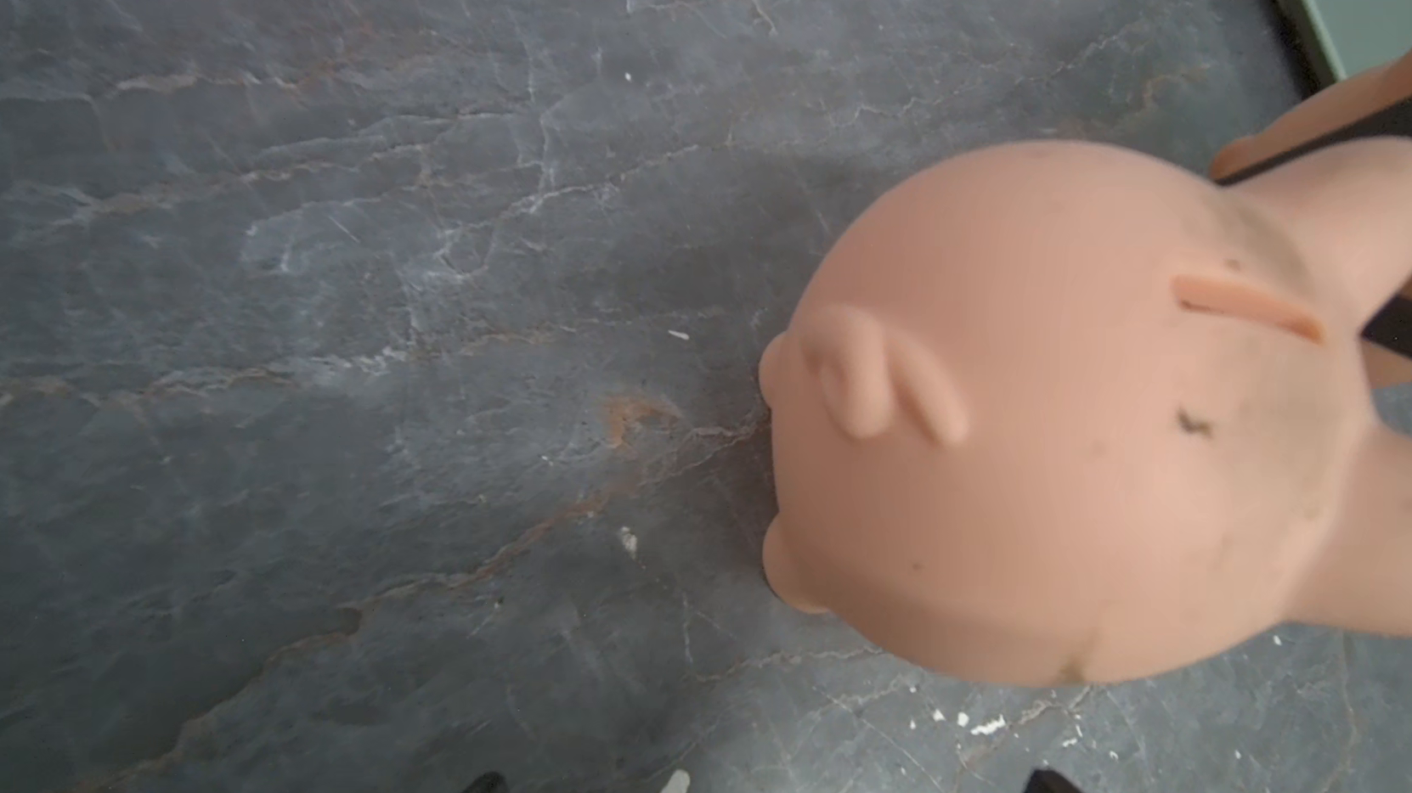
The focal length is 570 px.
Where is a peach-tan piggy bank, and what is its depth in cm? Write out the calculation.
Location: (1091, 465)
Endpoints: (1097, 146), (1175, 666)
Span in pixels = √((1175 - 1097)² + (666 - 146)²) = 526 px
Physical span ≈ 7.6 cm
Depth = focal length × physical span / span in pixels = 570 × 7.6 / 526 = 8.2 cm
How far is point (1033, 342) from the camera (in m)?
0.078
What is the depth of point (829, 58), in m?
0.197
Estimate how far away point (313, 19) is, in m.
0.128
